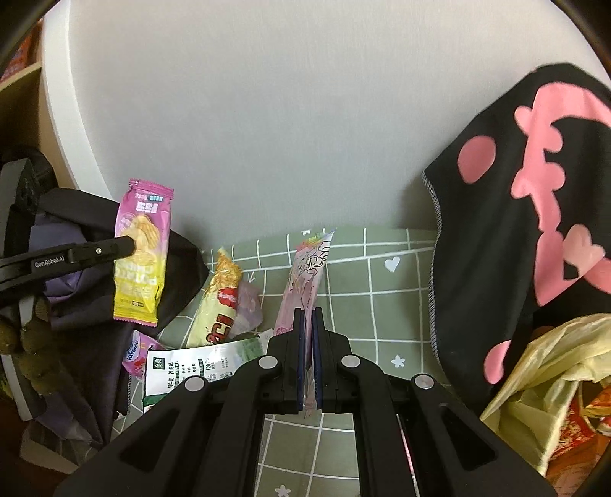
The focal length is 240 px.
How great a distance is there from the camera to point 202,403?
5.8 centimetres

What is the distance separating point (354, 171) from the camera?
0.746 ft

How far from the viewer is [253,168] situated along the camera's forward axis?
24.6 centimetres

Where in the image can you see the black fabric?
(534, 210)

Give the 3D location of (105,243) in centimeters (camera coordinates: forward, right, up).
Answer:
(15.3, -17.6, 1.2)

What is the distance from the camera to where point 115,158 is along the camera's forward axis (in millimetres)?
258

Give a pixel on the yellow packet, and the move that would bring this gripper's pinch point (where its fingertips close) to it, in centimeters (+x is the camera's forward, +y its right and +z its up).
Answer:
(222, 302), offset (14.6, -10.4, -1.9)

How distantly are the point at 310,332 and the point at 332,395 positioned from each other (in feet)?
0.142

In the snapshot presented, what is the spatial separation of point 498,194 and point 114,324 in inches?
19.00

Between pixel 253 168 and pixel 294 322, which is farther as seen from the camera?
pixel 253 168

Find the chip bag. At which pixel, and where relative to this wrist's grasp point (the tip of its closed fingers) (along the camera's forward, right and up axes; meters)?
(143, 249), offset (0.055, -0.153, 0.044)

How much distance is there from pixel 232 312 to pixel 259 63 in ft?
0.918

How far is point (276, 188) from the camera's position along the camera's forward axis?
0.260 metres

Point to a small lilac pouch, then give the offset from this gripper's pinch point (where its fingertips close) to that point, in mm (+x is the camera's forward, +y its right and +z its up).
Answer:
(248, 306), offset (164, -74, -26)

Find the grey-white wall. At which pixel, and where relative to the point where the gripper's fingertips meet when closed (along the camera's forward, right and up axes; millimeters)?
(267, 115), offset (71, -38, 176)

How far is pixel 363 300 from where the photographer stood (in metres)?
0.229

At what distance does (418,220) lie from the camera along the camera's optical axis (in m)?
0.249

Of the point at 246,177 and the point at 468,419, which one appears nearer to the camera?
the point at 468,419

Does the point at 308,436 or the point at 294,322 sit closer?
the point at 294,322

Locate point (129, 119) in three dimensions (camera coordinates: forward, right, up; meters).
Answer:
(0.210, -0.239, 0.187)

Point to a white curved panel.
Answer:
[61,115]

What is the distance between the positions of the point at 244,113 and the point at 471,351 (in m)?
0.296

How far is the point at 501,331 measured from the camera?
0.417 ft
